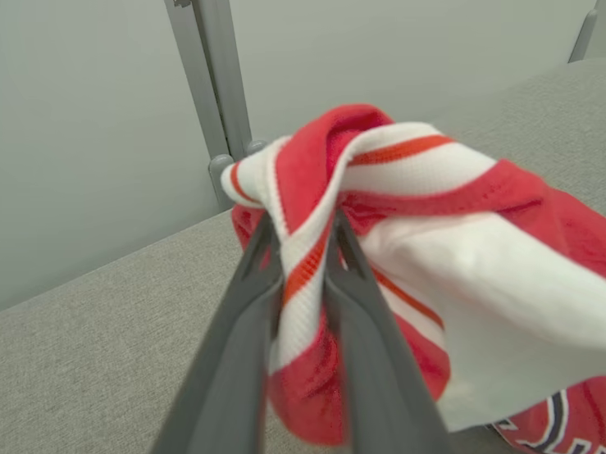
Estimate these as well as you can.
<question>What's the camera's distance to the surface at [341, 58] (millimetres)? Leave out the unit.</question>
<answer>633</answer>
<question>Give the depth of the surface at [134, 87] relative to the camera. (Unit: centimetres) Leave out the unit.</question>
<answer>48.9</answer>
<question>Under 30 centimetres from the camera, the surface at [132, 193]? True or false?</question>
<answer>False.</answer>
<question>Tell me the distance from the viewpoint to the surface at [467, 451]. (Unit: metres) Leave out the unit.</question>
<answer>0.213</answer>
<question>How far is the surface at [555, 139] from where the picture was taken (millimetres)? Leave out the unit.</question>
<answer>397</answer>
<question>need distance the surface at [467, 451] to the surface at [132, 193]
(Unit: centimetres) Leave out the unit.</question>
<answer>52.5</answer>
